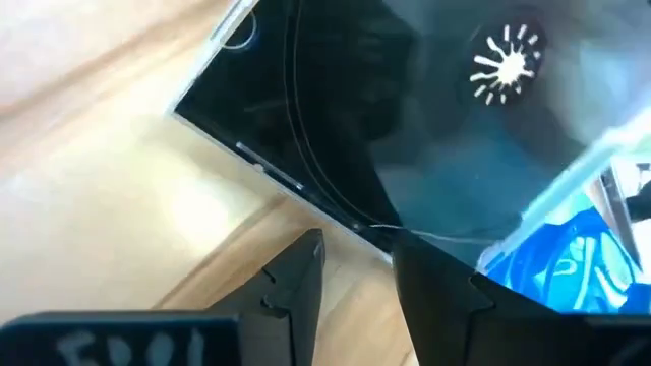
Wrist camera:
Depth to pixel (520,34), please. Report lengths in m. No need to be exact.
about 0.10 metres
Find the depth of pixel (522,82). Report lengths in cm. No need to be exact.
about 10 centimetres
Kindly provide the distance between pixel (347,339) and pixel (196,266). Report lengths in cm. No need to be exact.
about 5 centimetres
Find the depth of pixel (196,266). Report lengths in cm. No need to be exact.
about 8 centimetres
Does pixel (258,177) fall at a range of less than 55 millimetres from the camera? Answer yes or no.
no
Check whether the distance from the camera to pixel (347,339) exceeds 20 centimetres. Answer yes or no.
no
